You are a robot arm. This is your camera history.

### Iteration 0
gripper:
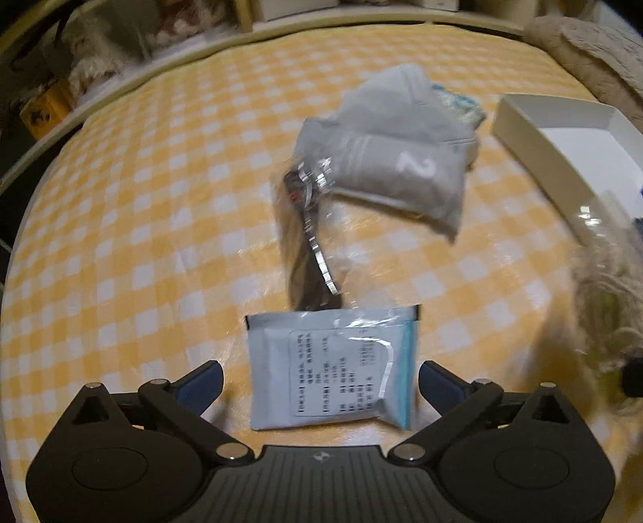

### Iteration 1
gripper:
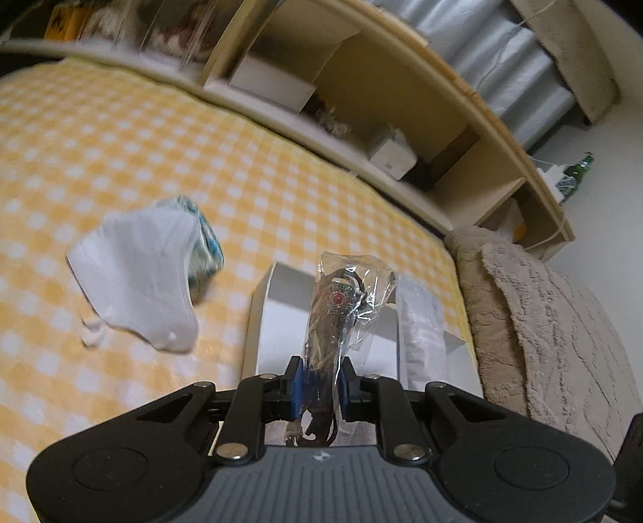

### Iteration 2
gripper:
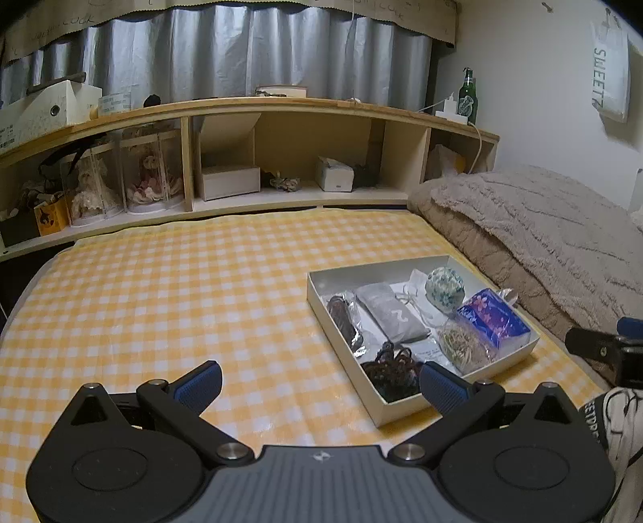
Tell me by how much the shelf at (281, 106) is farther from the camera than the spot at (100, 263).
about 0.105m
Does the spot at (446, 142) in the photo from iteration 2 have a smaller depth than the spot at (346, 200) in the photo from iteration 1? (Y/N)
N
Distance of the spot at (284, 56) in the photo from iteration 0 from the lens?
about 0.327m
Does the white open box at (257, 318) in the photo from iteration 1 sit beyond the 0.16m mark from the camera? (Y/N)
Y
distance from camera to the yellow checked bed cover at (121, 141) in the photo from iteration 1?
about 0.283m
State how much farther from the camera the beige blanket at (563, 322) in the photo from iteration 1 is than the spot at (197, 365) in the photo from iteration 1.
about 0.179m
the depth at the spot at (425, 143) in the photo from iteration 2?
about 0.800m
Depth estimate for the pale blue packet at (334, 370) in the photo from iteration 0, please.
about 0.150m
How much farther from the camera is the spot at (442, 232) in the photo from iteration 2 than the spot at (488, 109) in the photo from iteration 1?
0.318m
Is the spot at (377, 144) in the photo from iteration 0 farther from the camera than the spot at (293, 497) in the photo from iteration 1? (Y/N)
Y
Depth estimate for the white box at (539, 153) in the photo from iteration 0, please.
about 0.200m
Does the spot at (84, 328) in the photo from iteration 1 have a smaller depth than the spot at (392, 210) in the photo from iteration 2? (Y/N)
Y
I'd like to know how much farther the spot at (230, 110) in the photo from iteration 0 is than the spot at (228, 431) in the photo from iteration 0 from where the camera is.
about 0.119m
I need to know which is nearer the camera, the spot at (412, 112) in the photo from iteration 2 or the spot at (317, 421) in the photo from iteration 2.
the spot at (317, 421) in the photo from iteration 2
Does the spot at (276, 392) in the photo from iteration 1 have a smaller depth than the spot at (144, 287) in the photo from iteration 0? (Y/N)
Y
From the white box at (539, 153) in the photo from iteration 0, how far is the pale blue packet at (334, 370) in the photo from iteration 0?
about 0.264m
